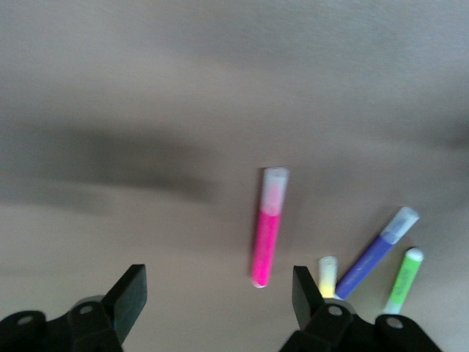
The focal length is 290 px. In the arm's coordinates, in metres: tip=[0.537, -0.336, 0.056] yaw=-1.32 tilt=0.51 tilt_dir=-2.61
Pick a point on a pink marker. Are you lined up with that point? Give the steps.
Pink marker: at (275, 176)
Spot straight below the gripper: (209, 213)
Gap right in the image: about 0.049 m
Gap up in the image: about 0.032 m
Image right, in the arm's axes = (cos(yaw), sin(yaw)) = (cos(-1.32), sin(-1.32)) = (0.248, -0.969)
Image up, in the arm's axes = (-sin(yaw), cos(yaw)) = (0.969, 0.248)
Move = gap right * image right + gap up * image up = 0.049 * (0.248, -0.969) + 0.032 * (0.969, 0.248) = (0.043, -0.040) m
New position = tip + move = (0.537, -0.336) + (0.043, -0.040) = (0.580, -0.376) m
Distance to move = sqrt(0.043^2 + (-0.040)^2) = 0.059 m
Lined up (within 0.02 m)? 0.059 >= 0.02, so no
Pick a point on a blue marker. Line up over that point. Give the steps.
Blue marker: at (406, 216)
Spot straight below the gripper: (209, 213)
Gap right in the image: about 0.172 m
Gap up in the image: about -0.025 m
Image right, in the arm's axes = (cos(yaw), sin(yaw)) = (cos(-1.32), sin(-1.32)) = (0.248, -0.969)
Image up, in the arm's axes = (-sin(yaw), cos(yaw)) = (0.969, 0.248)
Move = gap right * image right + gap up * image up = 0.172 * (0.248, -0.969) + (-0.025) * (0.969, 0.248) = (0.018, -0.173) m
New position = tip + move = (0.537, -0.336) + (0.018, -0.173) = (0.555, -0.509) m
Distance to move = sqrt(0.018^2 + (-0.173)^2) = 0.174 m
Lined up before the move (within 0.02 m)? 0.174 >= 0.02, so no
